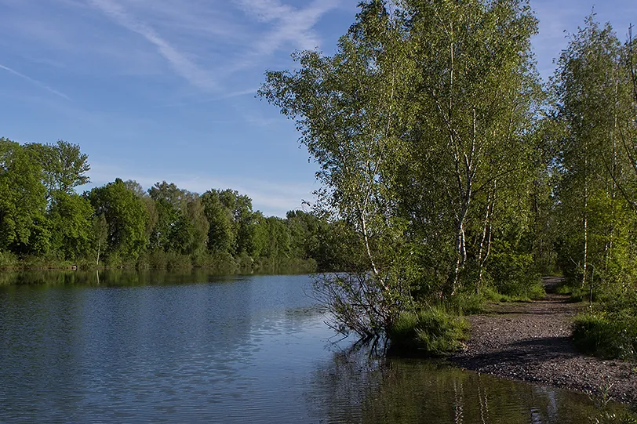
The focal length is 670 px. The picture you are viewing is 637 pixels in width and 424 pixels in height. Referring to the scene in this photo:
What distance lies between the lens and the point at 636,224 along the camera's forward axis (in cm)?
1936

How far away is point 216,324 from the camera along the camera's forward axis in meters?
36.3

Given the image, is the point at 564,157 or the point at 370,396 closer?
the point at 370,396

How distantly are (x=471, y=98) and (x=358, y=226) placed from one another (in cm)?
730

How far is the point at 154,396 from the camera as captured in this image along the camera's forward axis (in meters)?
18.2

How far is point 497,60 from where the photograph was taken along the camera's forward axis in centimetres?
2925

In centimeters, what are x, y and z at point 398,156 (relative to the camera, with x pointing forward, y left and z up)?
(2821, -321, 222)

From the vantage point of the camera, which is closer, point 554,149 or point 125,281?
point 554,149

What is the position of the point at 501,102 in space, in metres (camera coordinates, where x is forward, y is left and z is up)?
(30.35, -7.77, 4.63)

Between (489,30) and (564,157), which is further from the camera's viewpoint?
(564,157)

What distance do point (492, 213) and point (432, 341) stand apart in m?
12.0

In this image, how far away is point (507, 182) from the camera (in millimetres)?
34423

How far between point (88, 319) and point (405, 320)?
1864 centimetres

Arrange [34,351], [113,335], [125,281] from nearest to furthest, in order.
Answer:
[34,351] → [113,335] → [125,281]

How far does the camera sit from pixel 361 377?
2226 cm

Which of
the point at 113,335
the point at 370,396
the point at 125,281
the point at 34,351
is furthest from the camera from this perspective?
the point at 125,281

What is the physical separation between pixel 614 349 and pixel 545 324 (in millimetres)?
8058

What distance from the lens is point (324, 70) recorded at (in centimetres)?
2807

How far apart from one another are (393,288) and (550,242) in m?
22.3

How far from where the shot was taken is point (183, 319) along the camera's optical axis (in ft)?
125

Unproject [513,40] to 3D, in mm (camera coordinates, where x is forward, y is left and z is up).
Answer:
(29905, -8063, 7111)

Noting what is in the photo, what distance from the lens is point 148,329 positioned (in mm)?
33167

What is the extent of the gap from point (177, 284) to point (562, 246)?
1583 inches
